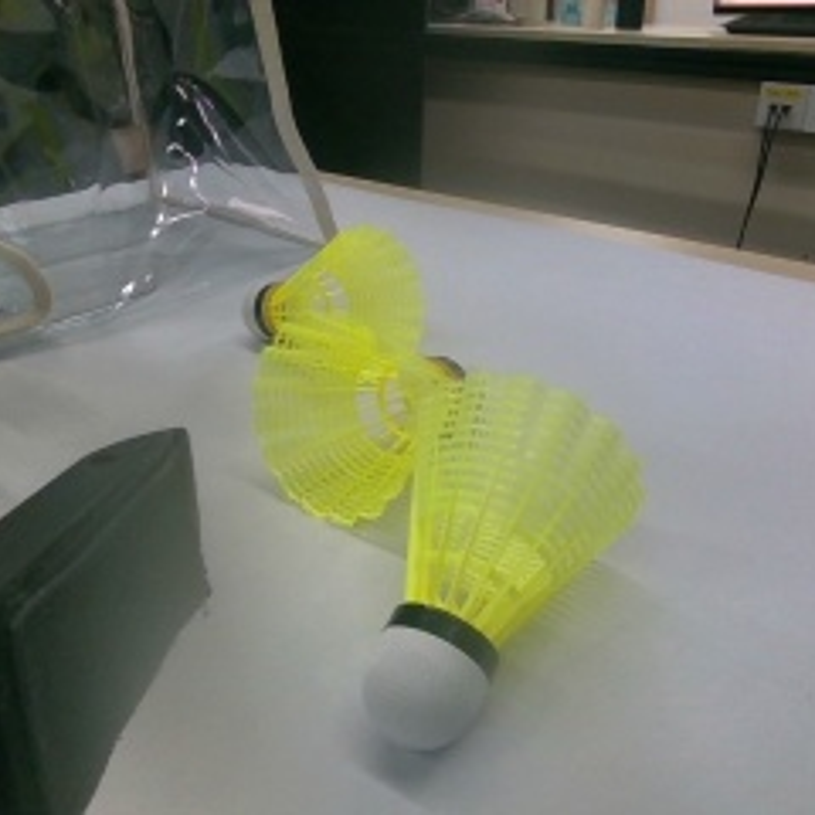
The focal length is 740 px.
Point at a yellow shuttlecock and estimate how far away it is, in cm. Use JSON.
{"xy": [528, 466], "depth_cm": 17.6}
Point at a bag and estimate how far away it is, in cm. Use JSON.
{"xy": [134, 144], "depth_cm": 39.6}
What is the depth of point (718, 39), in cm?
139.8
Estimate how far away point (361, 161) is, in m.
1.394
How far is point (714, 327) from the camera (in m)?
0.358
